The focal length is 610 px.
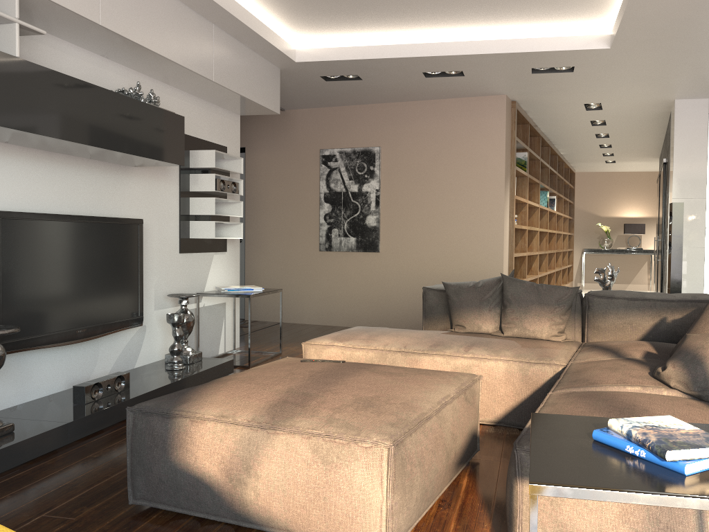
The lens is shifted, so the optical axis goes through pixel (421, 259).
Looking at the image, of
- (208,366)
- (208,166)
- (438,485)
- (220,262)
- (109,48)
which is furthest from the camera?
(220,262)

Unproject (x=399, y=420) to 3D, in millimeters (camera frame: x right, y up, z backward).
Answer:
(-73, -535, -2035)

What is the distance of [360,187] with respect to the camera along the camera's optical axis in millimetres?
6805

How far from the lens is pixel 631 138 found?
8743 millimetres

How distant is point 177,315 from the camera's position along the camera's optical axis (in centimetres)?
404

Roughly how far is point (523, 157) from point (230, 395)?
5.72 metres

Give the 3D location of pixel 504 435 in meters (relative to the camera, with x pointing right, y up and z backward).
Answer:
(0.42, -0.90, -3.12)

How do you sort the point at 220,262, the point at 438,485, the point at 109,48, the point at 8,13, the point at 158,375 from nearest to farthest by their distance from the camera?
1. the point at 438,485
2. the point at 8,13
3. the point at 109,48
4. the point at 158,375
5. the point at 220,262

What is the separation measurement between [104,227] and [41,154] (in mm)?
515

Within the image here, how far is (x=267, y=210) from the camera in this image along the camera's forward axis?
7.27 m

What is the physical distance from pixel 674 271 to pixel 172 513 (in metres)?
3.32

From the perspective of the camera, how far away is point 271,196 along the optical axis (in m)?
7.24

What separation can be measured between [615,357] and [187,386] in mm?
2603

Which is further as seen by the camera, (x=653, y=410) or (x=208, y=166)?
(x=208, y=166)

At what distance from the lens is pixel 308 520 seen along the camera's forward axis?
1.92 meters

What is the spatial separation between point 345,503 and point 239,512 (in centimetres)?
41

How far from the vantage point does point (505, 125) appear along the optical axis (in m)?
6.26

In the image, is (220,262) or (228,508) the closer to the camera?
(228,508)

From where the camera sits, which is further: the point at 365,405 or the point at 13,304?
the point at 13,304

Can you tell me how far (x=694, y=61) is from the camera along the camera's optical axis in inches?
198

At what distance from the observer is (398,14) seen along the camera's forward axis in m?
4.59

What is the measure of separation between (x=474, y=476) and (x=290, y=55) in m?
3.86

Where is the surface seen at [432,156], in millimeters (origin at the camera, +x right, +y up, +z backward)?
(118, 1106, -6539)
